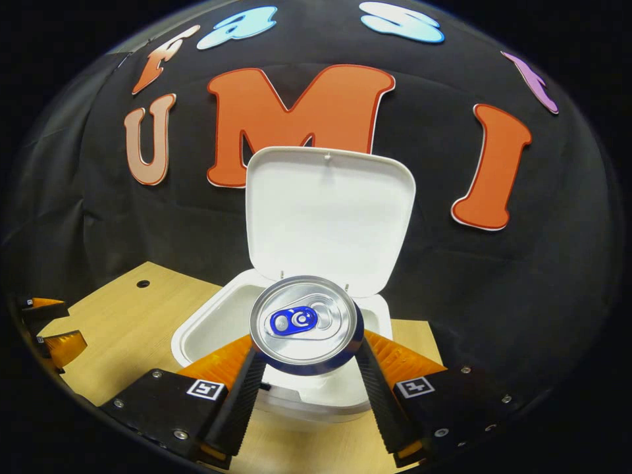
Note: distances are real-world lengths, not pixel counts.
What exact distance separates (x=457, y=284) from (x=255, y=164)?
515 mm

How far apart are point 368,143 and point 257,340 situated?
330 millimetres

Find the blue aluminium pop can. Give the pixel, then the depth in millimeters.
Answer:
[307,324], 103 millimeters

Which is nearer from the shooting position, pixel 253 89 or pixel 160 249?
pixel 253 89

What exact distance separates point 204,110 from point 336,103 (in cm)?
25.9

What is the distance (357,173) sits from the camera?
19.8cm

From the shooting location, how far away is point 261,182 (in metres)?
0.222

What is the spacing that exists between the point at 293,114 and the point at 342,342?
0.353 metres

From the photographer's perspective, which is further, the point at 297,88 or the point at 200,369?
the point at 297,88

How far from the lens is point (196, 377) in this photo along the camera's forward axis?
0.069m

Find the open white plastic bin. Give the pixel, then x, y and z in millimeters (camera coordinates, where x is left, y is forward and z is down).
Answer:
(201, 328), at (110, 164, 100)

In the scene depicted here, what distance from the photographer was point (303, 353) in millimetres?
94

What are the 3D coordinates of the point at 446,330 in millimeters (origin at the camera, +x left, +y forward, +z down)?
(-402, 498, 318)

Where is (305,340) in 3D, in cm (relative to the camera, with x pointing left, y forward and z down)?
(0.5, 9.9, 6.2)

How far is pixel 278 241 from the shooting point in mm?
250

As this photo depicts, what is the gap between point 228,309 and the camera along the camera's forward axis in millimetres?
211

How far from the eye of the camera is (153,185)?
17.15 inches

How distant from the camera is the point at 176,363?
0.293 meters

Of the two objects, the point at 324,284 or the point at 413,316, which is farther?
the point at 413,316
